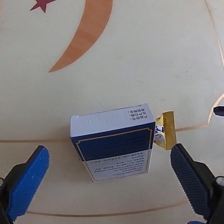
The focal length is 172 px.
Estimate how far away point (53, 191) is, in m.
0.181
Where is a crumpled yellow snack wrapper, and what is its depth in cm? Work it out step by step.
Position in the image: (166, 130)
Endpoints: (162, 113), (166, 150)
Size in the image = sqrt((166 - 162)^2 + (150 - 113)^2) = 37 px
Physical size ≈ 3.8 cm
Depth = focal length * physical size / size in the image = 172 * 3.8 / 37 = 17.7 cm
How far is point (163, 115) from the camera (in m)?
0.176
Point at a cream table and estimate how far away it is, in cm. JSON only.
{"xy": [167, 34], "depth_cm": 20.0}
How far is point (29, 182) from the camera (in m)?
0.080
